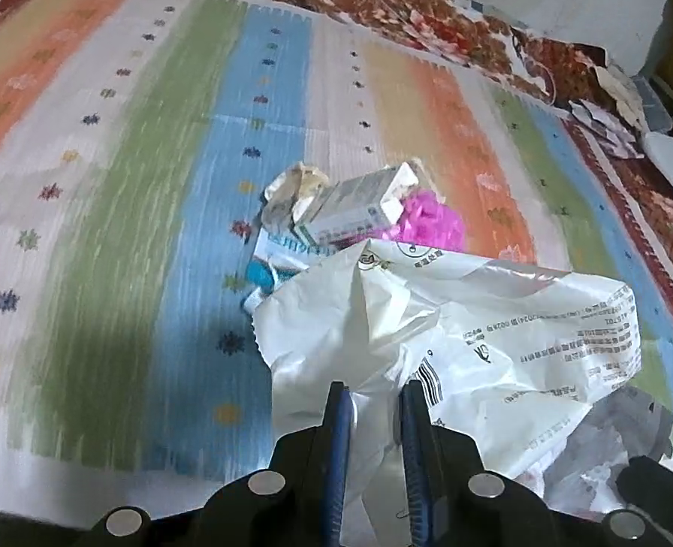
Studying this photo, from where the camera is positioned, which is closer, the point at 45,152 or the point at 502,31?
the point at 45,152

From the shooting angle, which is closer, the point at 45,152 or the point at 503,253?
the point at 45,152

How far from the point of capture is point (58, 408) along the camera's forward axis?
0.269m

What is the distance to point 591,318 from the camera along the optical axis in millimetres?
129

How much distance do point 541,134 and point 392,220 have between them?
65.8 centimetres

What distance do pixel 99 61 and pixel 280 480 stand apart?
62.2cm

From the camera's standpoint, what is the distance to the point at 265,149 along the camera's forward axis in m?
0.508

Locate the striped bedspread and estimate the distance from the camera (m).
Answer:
(82, 179), 0.390 m

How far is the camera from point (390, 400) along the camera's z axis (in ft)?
0.417

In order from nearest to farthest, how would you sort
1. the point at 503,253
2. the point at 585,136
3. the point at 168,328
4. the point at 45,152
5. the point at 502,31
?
1. the point at 168,328
2. the point at 45,152
3. the point at 503,253
4. the point at 585,136
5. the point at 502,31

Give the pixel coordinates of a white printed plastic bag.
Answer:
(466, 315)

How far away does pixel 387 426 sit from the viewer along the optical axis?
128 millimetres

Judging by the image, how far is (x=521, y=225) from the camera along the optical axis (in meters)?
0.604

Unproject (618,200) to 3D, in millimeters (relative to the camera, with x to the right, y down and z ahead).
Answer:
(573, -155, 810)

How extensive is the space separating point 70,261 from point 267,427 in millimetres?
209

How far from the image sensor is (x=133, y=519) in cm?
6.7

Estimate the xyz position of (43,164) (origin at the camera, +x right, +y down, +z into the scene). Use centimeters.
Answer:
(-29.3, -10.8, 38.4)

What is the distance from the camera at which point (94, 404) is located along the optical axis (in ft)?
0.917
